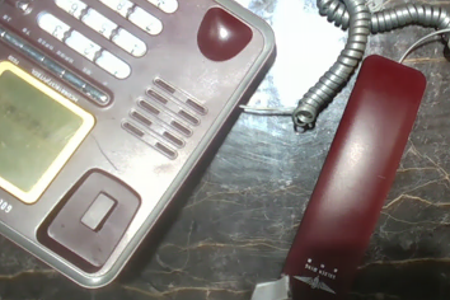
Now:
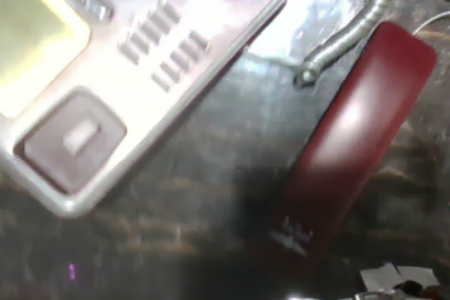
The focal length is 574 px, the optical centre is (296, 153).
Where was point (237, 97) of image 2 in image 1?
[242, 151]
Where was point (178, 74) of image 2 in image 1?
[181, 139]
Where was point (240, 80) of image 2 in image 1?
[243, 135]
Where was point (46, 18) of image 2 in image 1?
[51, 112]
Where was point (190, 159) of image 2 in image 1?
[208, 220]
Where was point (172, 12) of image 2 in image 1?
[166, 85]
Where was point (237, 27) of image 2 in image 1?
[229, 87]
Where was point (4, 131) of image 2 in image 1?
[25, 217]
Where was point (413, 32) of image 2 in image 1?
[399, 61]
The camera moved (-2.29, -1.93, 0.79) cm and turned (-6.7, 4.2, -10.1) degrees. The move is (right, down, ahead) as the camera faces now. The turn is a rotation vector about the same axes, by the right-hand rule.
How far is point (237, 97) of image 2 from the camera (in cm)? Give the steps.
In image 1: (242, 151)
Lens distortion: small
Corrected for the turn = (242, 151) rotated by (6.7, -4.2, 10.1) degrees = (206, 70)
Disparity in x = 206 - 237 = -31 px
Pixels from centre = 206 - 296 = -90 px
Depth = (focal length * move right - pixels from centre * move ahead) / disparity = (574 * (-2.29) - (-90) * 0.79) / (-31) = (-1314.46 - (-71.1)) / (-31) = -1243.36 / (-31) = 40.1 cm
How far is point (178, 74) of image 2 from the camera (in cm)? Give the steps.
In image 1: (181, 139)
Lens distortion: small
Corrected for the turn = (181, 139) rotated by (6.7, -4.2, 10.1) degrees = (145, 46)
Disparity in x = 145 - 178 = -33 px
Pixels from centre = 145 - 296 = -151 px
Depth = (focal length * move right - pixels from centre * move ahead) / disparity = (574 * (-2.29) - (-151) * 0.79) / (-33) = (-1314.46 - (-119.29)) / (-33) = -1195.17 / (-33) = 36.2 cm
